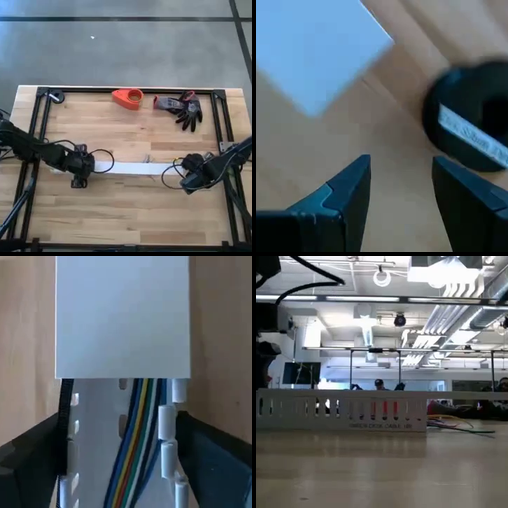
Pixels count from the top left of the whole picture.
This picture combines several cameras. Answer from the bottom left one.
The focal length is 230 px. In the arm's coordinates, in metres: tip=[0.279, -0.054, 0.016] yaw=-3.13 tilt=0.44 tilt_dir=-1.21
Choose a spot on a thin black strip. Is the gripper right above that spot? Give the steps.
Thin black strip: at (65, 421)
Where the gripper would land: (121, 418)
Gap right in the picture ~ -0.020 m
Gap up in the picture ~ 0.002 m
Picture right, in the arm's axes = (cos(yaw), sin(yaw)) = (cos(-3.13), sin(-3.13)) = (-1.000, -0.012)
Picture up, in the arm's axes = (-sin(yaw), cos(yaw)) = (0.012, -1.000)
Move = gap right * picture right + gap up * picture up = -0.020 * (-1.000, -0.012) + 0.002 * (0.012, -1.000) = (0.020, -0.002) m
Goal = tip + move = (0.279, -0.054) + (0.020, -0.002) = (0.299, -0.056) m
Distance to move = sqrt(0.020**2 + (-0.002)**2) = 0.02010 m
Lined up (within 0.02 m)? 0.02010 >= 0.02, so no
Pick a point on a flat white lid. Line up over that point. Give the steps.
Flat white lid: at (122, 315)
Where the gripper would land: (121, 418)
Gap right in the picture ~ 0.004 m
Gap up in the picture ~ 0.043 m
Picture right, in the arm's axes = (cos(yaw), sin(yaw)) = (cos(-3.13), sin(-3.13)) = (-1.000, -0.012)
Picture up, in the arm's axes = (-sin(yaw), cos(yaw)) = (0.012, -1.000)
Move = gap right * picture right + gap up * picture up = 0.004 * (-1.000, -0.012) + 0.043 * (0.012, -1.000) = (-0.003, -0.043) m
Goal = tip + move = (0.279, -0.054) + (-0.003, -0.043) = (0.276, -0.097) m
Distance to move = sqrt((-0.003)**2 + (-0.043)**2) = 0.043 m
Lined up already (within 0.02 m)? 0.043 >= 0.02, so no
